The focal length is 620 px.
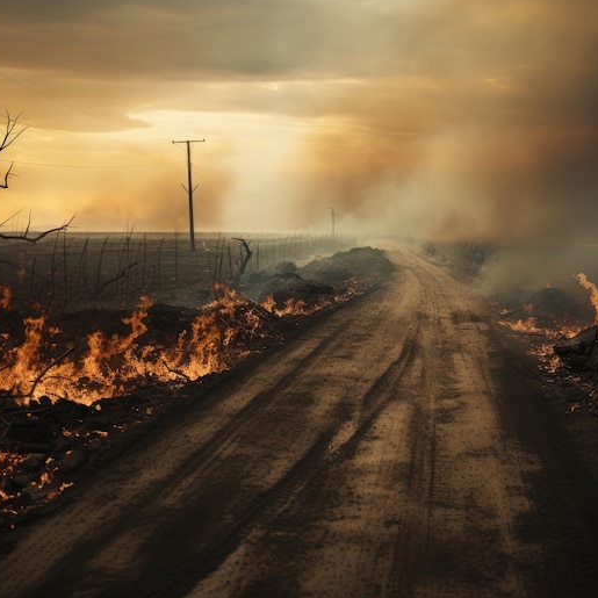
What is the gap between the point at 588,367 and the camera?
12.8 metres

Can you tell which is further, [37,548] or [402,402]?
[402,402]

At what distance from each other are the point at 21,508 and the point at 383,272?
1398 inches

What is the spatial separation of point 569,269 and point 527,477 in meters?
48.9

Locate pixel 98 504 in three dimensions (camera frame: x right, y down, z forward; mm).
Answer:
(-2421, 2482, 7447)

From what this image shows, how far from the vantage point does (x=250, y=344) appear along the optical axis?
17083 millimetres

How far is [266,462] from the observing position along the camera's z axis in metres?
8.74

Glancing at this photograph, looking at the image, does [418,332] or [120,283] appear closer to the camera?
[418,332]

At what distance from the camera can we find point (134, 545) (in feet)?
21.2

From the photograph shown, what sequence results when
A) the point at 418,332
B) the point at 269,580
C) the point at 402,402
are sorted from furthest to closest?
the point at 418,332, the point at 402,402, the point at 269,580

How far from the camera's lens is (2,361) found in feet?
47.8

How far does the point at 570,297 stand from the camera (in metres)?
34.2

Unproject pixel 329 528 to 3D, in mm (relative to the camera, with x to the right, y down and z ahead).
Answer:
(336, 2550, 6767)

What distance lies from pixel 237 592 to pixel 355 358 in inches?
400

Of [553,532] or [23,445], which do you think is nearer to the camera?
[553,532]

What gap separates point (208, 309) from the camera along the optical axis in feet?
74.9

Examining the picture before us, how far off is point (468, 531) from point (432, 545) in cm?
54

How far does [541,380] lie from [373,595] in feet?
29.2

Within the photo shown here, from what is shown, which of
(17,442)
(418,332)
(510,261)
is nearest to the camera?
(17,442)

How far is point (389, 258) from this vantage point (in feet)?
185

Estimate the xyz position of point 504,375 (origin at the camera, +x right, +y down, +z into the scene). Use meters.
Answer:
(4.61, 1.72, 13.64)

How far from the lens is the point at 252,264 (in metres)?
57.7

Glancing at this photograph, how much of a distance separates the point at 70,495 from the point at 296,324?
12.7 metres
